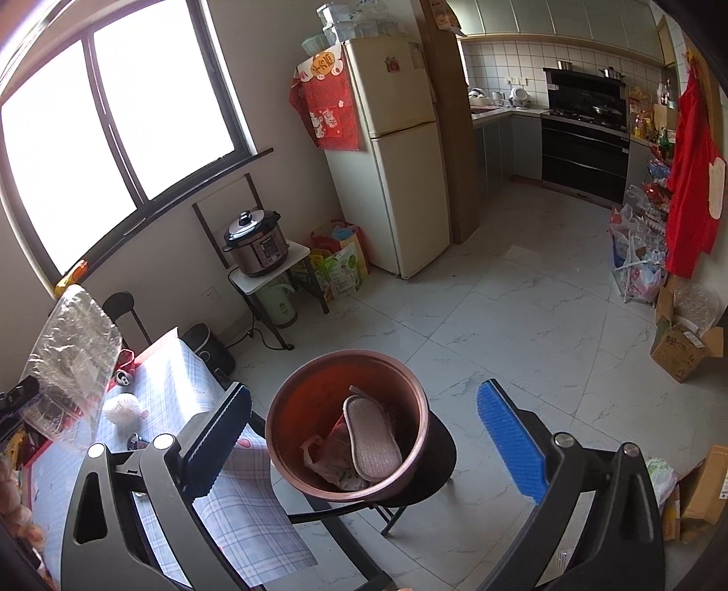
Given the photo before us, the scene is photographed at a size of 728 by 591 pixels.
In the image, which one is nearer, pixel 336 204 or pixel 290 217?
pixel 290 217

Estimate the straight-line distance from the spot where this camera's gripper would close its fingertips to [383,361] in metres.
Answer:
0.337

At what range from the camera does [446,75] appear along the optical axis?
3.728 ft

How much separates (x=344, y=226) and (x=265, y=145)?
27.92 inches

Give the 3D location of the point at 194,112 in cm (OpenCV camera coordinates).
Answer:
(-95.6, -108.0, 110.3)

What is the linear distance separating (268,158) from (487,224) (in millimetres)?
1624

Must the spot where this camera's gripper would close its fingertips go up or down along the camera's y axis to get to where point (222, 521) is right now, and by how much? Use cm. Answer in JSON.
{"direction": "down", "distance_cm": 24.0}

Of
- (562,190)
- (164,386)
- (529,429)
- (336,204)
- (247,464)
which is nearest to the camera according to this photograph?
(529,429)

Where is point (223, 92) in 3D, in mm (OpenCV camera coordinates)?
(-803, -1219, 1127)

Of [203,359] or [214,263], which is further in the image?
[214,263]

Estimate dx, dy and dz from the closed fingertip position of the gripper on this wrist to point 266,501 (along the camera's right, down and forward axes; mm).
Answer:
(-142, 255, 188)

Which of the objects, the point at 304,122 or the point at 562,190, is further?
the point at 562,190

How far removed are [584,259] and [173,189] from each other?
258.2 cm

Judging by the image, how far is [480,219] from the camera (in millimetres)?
2027

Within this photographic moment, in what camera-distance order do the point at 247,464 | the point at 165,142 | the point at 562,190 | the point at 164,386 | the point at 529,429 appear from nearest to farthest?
1. the point at 529,429
2. the point at 247,464
3. the point at 164,386
4. the point at 165,142
5. the point at 562,190

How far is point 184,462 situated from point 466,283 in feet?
5.359

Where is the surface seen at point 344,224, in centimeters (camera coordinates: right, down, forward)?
(-11.7, -50.5, 176.4)

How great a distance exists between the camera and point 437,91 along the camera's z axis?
3.868 feet

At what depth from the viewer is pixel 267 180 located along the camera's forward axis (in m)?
1.444

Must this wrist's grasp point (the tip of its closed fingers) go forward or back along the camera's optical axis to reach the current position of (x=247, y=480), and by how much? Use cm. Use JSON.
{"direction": "forward", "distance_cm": 20.3}

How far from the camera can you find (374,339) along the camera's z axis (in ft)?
4.645

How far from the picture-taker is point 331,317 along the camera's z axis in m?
1.607

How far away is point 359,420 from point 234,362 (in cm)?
130.0

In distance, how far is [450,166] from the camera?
1.491 meters

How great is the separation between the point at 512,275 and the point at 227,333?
1.796 meters

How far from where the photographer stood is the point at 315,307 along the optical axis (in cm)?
170.0

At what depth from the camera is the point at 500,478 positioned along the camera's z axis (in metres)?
0.772
